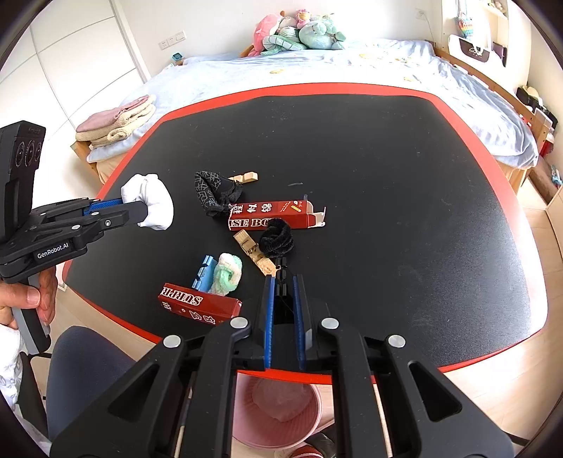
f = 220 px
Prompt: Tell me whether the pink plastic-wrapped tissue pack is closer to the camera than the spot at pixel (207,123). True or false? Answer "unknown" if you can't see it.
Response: unknown

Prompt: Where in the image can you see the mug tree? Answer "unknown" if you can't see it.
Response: unknown

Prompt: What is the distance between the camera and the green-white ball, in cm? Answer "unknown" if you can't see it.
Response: 16.8 cm

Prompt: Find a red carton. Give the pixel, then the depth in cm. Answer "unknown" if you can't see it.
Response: (274,215), 19.4 cm

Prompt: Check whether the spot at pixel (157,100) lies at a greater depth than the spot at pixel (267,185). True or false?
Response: true

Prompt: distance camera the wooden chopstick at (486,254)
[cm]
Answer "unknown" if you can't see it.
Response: unknown

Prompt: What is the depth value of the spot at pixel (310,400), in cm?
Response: 41.9 cm

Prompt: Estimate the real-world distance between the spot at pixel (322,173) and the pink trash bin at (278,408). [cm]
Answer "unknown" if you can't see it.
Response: 56.8 cm

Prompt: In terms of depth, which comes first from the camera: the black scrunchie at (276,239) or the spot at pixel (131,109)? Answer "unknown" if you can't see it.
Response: the black scrunchie at (276,239)

